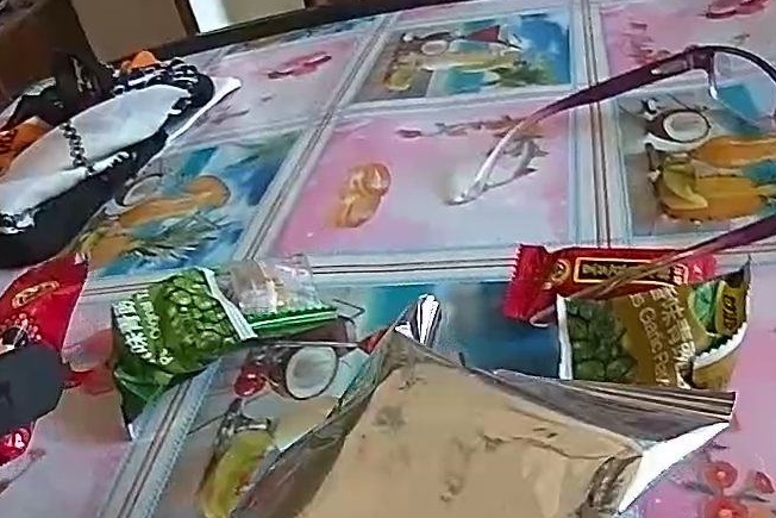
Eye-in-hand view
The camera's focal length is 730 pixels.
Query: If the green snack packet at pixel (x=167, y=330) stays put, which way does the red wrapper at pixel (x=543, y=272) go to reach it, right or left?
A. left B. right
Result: A
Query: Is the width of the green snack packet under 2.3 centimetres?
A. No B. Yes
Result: A
